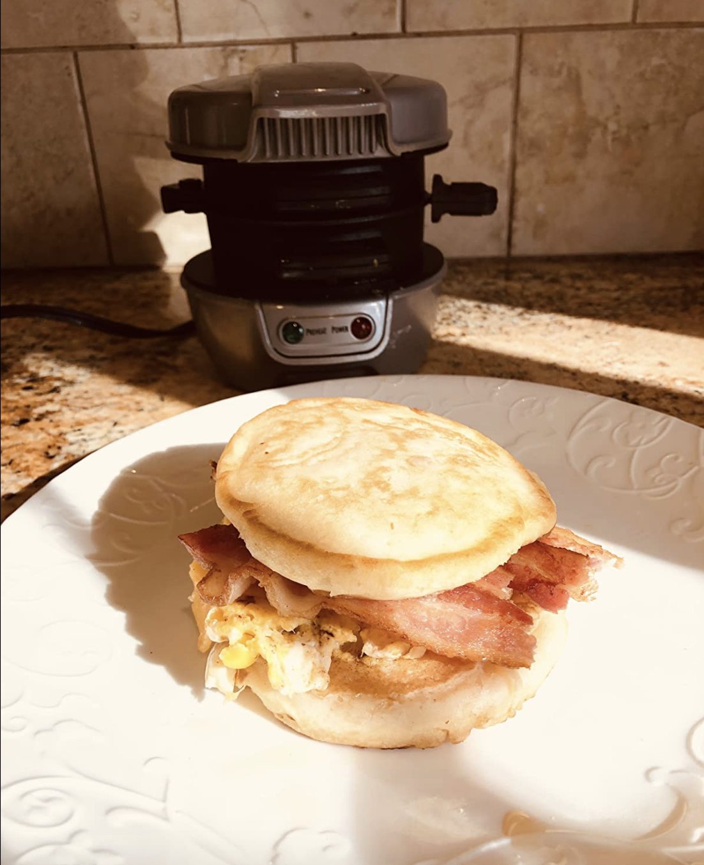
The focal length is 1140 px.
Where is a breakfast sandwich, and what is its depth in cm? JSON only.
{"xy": [381, 574], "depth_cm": 33.6}
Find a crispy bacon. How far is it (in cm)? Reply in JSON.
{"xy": [428, 615], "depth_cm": 35.2}
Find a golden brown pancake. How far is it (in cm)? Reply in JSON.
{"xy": [376, 499], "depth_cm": 35.4}
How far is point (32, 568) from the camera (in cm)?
37.8
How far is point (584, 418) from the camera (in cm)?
46.1
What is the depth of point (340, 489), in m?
0.358
